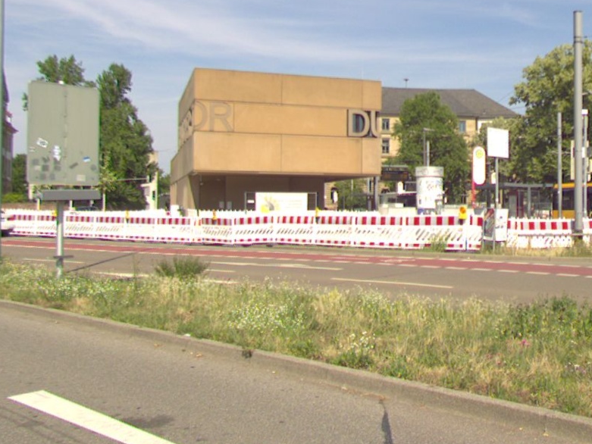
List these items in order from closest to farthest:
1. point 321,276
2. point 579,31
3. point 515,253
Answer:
point 321,276 < point 515,253 < point 579,31

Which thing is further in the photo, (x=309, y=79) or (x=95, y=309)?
(x=309, y=79)

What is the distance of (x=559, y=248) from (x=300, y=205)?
19192 millimetres

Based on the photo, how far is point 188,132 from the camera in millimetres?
39578

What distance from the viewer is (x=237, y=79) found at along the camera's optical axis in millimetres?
36524

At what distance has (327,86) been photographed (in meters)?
37.4

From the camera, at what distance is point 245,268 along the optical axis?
18.8 m

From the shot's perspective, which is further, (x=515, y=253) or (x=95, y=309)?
(x=515, y=253)

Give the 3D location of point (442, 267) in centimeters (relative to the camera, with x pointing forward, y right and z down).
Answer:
(1751, 343, 105)

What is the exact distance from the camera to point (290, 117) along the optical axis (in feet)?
122

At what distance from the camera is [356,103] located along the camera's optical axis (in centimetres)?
3768

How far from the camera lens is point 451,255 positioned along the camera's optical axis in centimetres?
2033

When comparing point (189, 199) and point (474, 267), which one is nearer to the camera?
point (474, 267)

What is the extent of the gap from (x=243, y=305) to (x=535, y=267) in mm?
9248

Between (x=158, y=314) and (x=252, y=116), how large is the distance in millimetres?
27716

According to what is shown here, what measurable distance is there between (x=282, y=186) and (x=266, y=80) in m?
6.14

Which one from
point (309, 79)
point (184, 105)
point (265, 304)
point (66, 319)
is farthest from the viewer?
point (184, 105)

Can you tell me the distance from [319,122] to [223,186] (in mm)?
6265

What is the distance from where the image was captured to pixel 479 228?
67.8ft

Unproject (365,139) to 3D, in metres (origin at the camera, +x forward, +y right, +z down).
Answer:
(37.97, 3.54, -4.05)

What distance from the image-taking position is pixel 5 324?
9871mm

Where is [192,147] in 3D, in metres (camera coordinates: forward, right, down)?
(36.09, -4.60, -3.37)

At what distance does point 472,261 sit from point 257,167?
19.2 m
